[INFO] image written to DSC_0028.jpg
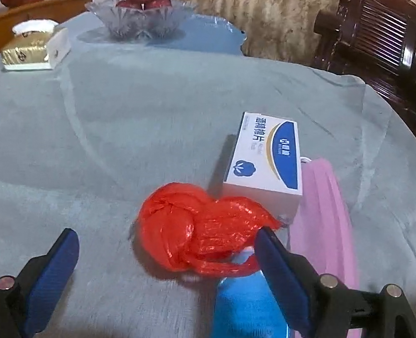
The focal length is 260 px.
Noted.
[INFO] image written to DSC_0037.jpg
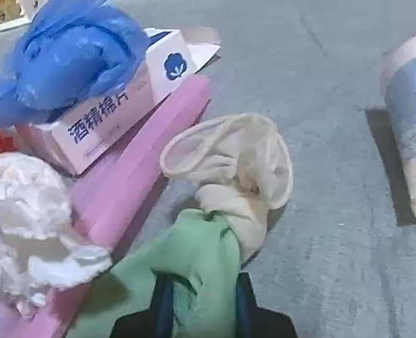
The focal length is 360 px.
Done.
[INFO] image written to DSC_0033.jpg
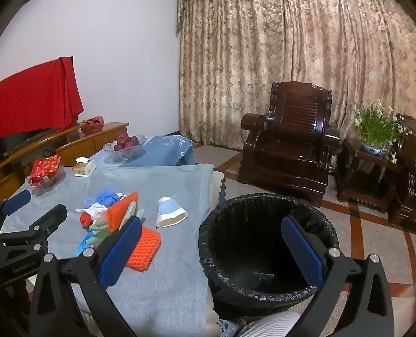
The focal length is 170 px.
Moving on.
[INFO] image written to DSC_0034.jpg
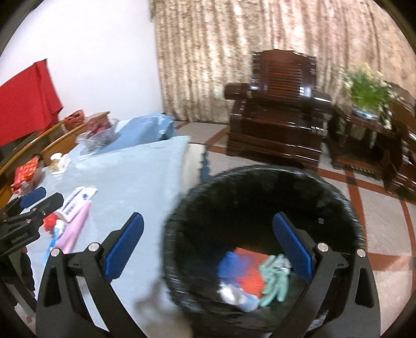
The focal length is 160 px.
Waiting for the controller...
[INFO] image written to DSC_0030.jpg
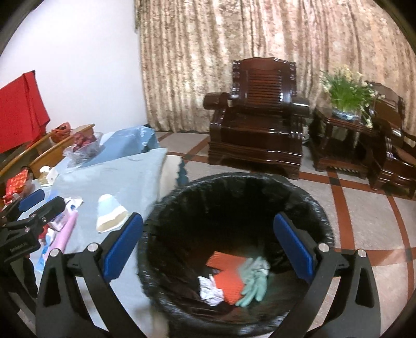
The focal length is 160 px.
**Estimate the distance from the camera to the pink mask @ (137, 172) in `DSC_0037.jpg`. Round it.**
Close to 15 centimeters.

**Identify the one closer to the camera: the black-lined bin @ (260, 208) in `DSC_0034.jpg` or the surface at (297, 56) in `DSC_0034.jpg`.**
The black-lined bin @ (260, 208) in `DSC_0034.jpg`, it seems.

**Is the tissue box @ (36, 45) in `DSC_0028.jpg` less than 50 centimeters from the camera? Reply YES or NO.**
YES

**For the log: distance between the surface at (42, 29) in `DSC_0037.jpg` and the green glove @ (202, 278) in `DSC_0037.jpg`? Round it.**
~14 centimeters

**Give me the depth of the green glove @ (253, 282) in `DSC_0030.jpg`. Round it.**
The green glove @ (253, 282) in `DSC_0030.jpg` sits about 33 centimeters away.

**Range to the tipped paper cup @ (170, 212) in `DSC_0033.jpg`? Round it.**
Roughly 42 centimeters.

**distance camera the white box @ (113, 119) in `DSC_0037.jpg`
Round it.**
Somewhere near 18 centimeters.

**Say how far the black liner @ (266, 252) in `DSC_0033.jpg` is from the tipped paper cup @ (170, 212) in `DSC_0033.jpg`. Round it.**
Estimated: 35 centimeters.

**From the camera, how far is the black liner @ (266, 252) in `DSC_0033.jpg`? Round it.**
The depth is 49 centimeters.

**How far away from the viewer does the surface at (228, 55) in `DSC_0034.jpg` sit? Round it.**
159 centimeters or so.

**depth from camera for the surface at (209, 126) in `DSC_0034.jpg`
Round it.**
209 centimeters from the camera.

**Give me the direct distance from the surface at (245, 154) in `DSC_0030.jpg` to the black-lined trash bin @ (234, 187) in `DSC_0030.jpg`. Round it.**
Looks like 92 centimeters.

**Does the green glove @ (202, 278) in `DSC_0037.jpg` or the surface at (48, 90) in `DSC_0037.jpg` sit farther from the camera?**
The farther one is the surface at (48, 90) in `DSC_0037.jpg`.

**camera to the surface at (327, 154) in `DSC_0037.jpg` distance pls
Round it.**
Its depth is about 16 centimeters.

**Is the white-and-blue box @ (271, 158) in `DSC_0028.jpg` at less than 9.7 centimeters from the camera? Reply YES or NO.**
NO

